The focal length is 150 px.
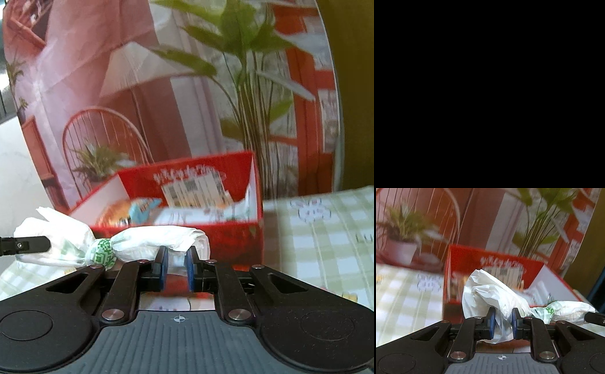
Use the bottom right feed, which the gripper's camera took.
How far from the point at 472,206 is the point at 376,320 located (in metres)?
0.423

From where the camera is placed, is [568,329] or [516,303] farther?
[516,303]

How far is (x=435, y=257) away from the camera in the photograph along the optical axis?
1.722ft

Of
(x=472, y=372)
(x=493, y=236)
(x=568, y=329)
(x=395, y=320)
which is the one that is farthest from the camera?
(x=493, y=236)

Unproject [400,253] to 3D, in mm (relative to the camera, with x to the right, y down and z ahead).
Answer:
(-338, -100, 483)

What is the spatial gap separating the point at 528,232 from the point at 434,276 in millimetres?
366

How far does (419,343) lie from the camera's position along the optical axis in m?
0.066

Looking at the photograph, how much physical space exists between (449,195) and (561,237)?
45.2 cm

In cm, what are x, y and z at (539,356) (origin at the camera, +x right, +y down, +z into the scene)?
(2.1, 3.4, 5.8)

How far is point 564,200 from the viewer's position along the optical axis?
45.5 cm

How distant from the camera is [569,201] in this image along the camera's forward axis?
45.7 cm

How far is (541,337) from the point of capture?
0.075 meters

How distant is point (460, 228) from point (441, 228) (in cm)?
6.6

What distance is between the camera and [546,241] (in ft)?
1.833

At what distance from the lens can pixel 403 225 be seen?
17.28 inches

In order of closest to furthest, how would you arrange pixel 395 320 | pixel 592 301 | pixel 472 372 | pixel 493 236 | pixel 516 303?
1. pixel 472 372
2. pixel 516 303
3. pixel 395 320
4. pixel 493 236
5. pixel 592 301

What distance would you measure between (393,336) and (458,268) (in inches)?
9.73

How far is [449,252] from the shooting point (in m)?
0.339

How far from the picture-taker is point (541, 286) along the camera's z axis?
436 millimetres

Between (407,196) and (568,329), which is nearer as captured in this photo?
(568,329)

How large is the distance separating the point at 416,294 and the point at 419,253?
20.5 cm

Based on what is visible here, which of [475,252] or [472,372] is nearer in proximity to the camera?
[472,372]

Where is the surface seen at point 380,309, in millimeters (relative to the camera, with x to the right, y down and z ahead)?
(-258, 69, 278)
